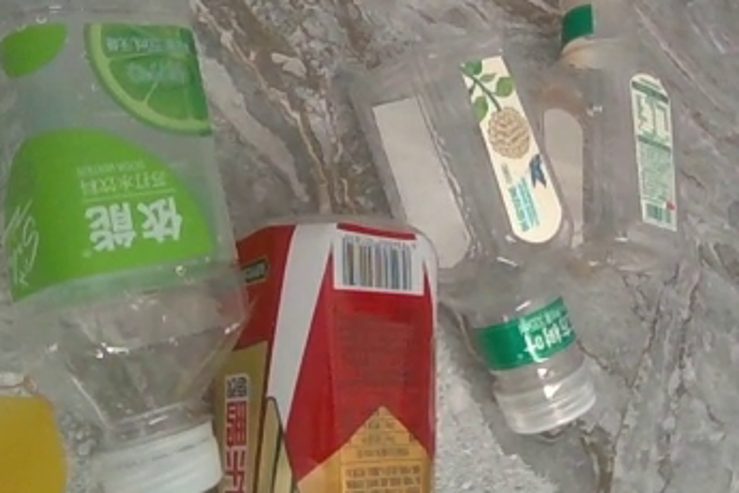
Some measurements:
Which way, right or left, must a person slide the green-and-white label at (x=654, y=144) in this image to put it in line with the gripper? left
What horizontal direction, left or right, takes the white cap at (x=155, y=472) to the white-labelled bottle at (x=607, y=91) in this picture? right
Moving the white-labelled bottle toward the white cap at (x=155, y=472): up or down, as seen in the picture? down
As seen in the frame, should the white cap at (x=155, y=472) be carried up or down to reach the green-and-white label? up
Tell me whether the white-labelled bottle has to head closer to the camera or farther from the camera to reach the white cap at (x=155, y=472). closer
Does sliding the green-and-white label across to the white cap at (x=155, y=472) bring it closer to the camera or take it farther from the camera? closer
